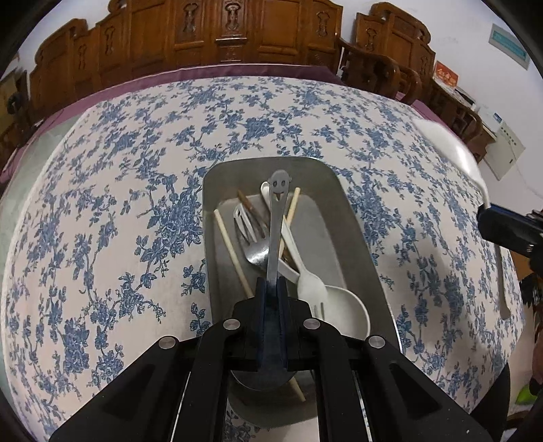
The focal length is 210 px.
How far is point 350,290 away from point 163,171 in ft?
0.850

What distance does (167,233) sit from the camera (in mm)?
198

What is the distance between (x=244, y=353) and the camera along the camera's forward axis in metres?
0.066

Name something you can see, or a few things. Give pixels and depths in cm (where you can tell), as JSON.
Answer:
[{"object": "smiley-handled metal spoon", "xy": [274, 234]}, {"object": "floral desk", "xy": [101, 203], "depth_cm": 20.5}]

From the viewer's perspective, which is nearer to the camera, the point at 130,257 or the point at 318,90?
the point at 130,257

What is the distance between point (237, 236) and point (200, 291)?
6.4 centimetres

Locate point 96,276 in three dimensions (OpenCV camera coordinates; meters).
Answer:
(-0.185, 0.048, 0.161)

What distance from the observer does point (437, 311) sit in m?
0.181

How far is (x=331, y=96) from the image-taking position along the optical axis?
416mm

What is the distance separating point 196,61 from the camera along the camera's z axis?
2.516 ft

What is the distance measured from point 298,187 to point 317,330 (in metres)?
0.173

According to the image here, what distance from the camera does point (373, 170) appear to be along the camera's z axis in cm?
28.4

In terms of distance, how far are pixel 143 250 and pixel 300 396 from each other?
197 mm

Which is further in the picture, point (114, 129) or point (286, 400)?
point (114, 129)

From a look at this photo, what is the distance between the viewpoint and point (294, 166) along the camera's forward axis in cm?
20.0

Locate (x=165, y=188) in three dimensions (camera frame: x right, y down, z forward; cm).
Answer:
(-12.7, -5.1, 22.5)

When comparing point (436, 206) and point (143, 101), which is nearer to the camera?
point (436, 206)

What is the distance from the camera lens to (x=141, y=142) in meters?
0.268
